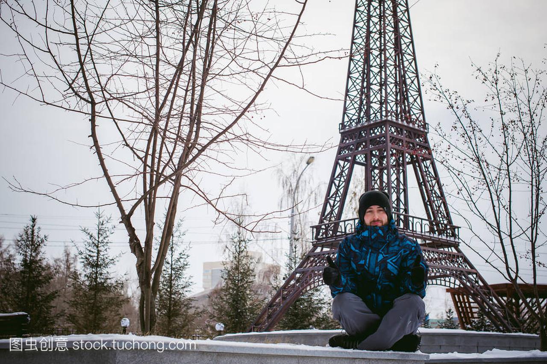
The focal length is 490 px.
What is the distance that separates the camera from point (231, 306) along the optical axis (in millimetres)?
21344

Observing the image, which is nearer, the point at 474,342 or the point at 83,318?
the point at 474,342

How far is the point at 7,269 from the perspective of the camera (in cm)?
2116

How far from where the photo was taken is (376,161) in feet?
65.8

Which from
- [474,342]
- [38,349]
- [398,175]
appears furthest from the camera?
[398,175]

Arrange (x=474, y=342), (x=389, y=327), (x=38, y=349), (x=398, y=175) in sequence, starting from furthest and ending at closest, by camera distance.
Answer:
(x=398, y=175), (x=474, y=342), (x=389, y=327), (x=38, y=349)

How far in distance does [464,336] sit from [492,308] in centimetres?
757

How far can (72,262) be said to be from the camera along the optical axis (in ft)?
98.6

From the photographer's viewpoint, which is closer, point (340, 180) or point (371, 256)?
point (371, 256)

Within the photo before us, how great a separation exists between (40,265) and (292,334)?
559 inches

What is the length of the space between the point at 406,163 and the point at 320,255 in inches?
200

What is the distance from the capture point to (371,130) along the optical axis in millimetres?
20016

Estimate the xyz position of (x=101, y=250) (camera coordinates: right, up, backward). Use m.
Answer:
(-7.70, -3.07, -22.05)

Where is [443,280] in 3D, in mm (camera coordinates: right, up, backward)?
(6199, -3570, -17922)

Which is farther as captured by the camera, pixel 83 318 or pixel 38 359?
pixel 83 318

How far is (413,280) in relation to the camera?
348 cm

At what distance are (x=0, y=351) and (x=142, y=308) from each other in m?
1.24

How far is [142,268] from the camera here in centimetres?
369

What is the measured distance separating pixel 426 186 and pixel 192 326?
12.7 meters

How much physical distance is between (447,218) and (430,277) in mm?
3245

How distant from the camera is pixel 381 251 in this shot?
12.2ft

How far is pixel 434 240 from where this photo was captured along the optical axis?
61.4ft

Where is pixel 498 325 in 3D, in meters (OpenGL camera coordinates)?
(7.98, -5.07, -17.42)
